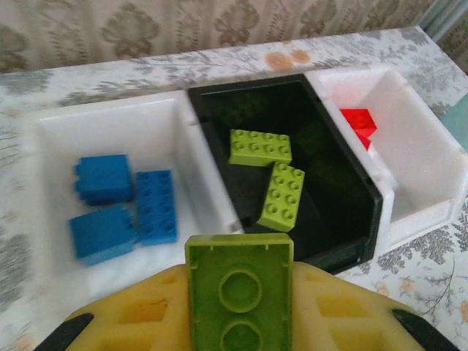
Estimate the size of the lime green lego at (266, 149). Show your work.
Physical span ≈ 6.2 cm
Opposite edges: (231, 146), (290, 152)
Span in pixels = √((290 − 231)² + (152 − 146)²) = 59 px
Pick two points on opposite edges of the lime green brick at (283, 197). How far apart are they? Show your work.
Physical span ≈ 3.2 cm
Opposite edges: (267, 193), (299, 202)
Span in pixels = √((299 − 267)² + (202 − 193)²) = 33 px
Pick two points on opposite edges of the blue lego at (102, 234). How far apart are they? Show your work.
Physical span ≈ 4.0 cm
Opposite edges: (96, 211), (110, 258)
Span in pixels = √((110 − 96)² + (258 − 211)²) = 49 px
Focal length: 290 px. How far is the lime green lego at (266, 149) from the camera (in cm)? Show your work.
Distance from the camera = focal length × physical span / span in pixels = 290 × 6.2 / 59 = 30.5 cm
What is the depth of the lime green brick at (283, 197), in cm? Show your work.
Distance from the camera = focal length × physical span / span in pixels = 290 × 3.2 / 33 = 28.1 cm
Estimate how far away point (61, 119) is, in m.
0.203
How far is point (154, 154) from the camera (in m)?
0.276
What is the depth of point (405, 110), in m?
0.309
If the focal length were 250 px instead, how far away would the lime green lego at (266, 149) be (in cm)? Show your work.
Distance from the camera = focal length × physical span / span in pixels = 250 × 6.2 / 59 = 26.3 cm
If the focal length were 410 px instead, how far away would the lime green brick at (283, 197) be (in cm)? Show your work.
Distance from the camera = focal length × physical span / span in pixels = 410 × 3.2 / 33 = 39.8 cm
